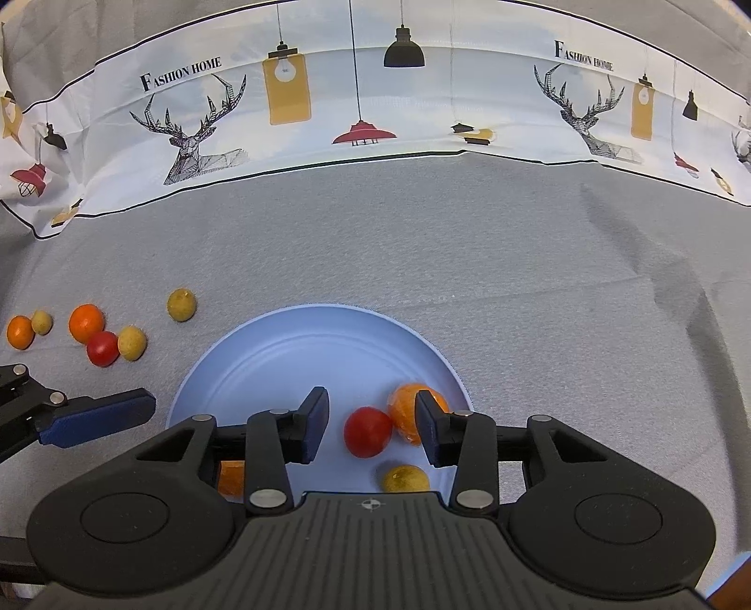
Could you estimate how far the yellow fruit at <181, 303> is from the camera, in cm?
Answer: 27.2 cm.
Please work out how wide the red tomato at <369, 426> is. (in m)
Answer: 0.028 m.
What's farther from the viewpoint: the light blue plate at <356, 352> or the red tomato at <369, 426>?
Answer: The light blue plate.
